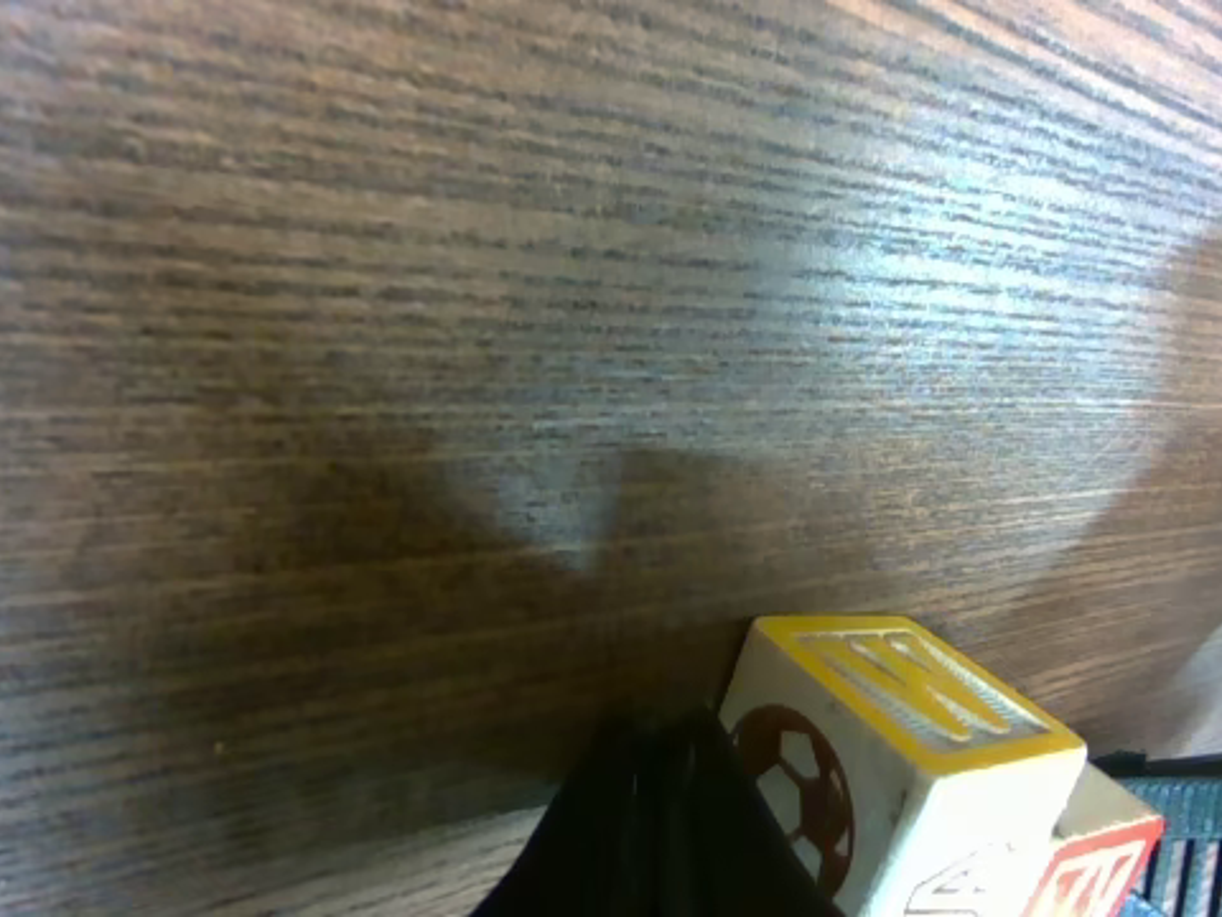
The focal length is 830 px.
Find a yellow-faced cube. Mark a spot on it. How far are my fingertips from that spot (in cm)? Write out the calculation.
Where the fingertips would meet: at (656, 754), depth ≈ 9.5 cm
Yellow-faced cube: at (912, 767), depth ≈ 8.0 cm
Forward = object depth - fingertip depth = 8.0 - 9.5 = -1.5 cm
Right of the fingertips ≈ 2.5 cm
Down from the fingertips ≈ -0.4 cm
Total distance = √(forward² + right² + down²) = √((-1.5)² + 2.5² + (-0.4)²) = 2.9 cm
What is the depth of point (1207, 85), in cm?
10.7
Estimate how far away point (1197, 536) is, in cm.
15.4
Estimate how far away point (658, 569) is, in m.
0.090
